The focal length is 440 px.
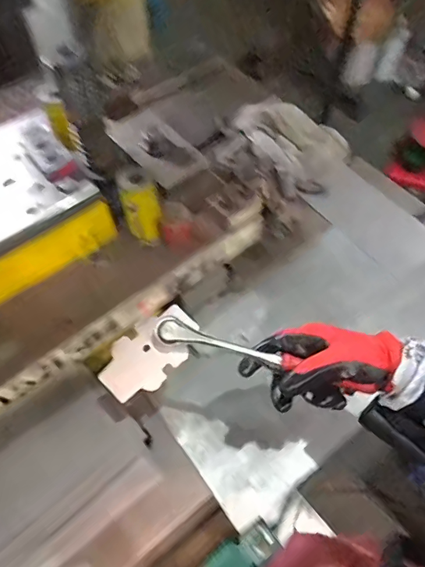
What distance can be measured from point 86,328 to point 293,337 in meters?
0.248

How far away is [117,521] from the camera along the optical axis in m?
0.520

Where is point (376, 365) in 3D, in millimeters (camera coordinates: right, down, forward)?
(152, 76, 409)

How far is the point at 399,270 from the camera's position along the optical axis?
0.718m

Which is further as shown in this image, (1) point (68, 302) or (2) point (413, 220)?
(2) point (413, 220)

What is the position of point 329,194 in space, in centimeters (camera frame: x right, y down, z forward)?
(21.1, -16.1, 79.2)

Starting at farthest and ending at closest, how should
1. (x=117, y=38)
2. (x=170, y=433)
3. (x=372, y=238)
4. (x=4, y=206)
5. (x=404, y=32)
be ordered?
(x=404, y=32), (x=117, y=38), (x=372, y=238), (x=170, y=433), (x=4, y=206)

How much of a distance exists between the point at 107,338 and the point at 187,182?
9.33 inches

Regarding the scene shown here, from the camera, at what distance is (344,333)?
0.436 metres

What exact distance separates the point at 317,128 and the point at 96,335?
22.17 inches

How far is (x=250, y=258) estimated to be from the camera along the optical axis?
71.8cm

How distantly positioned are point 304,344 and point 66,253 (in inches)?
11.95

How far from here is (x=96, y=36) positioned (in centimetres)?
98.2

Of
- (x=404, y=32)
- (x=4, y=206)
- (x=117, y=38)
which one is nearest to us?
(x=4, y=206)

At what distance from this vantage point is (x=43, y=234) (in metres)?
0.514

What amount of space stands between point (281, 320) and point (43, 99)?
0.448m

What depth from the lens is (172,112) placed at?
104.1 centimetres

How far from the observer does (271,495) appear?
539 millimetres

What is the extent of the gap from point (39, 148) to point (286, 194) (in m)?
0.414

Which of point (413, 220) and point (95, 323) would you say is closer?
point (95, 323)

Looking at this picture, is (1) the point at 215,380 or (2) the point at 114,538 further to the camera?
(1) the point at 215,380

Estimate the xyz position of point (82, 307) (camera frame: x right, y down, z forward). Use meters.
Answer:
(-0.156, 0.029, 0.532)

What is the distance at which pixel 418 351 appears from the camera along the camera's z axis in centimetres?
40.6
